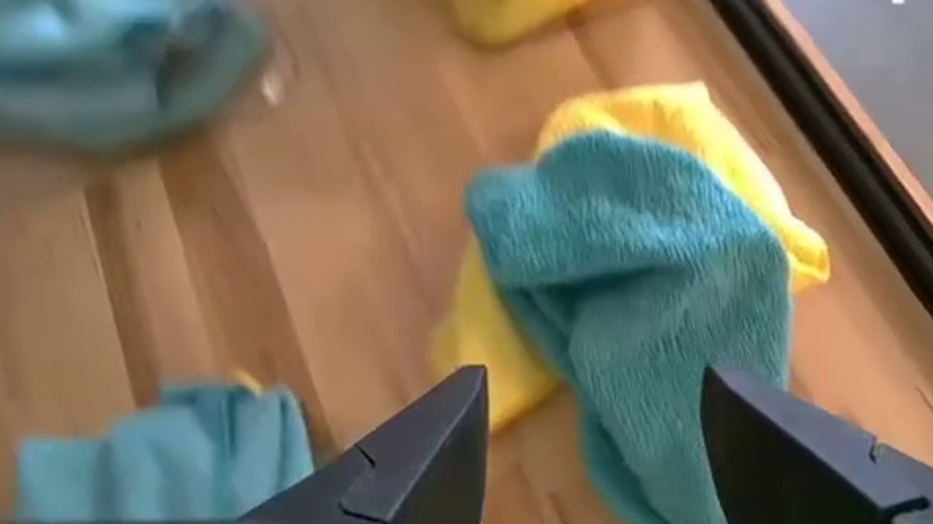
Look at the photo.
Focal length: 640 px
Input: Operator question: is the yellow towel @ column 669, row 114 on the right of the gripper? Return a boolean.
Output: true
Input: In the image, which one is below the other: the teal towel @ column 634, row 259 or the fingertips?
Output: the fingertips
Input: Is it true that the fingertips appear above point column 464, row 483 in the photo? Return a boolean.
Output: true
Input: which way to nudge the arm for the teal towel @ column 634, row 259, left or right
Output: right
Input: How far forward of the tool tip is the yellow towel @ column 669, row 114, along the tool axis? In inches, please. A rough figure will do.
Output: 11
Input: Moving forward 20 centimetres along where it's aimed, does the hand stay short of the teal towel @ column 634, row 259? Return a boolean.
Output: false
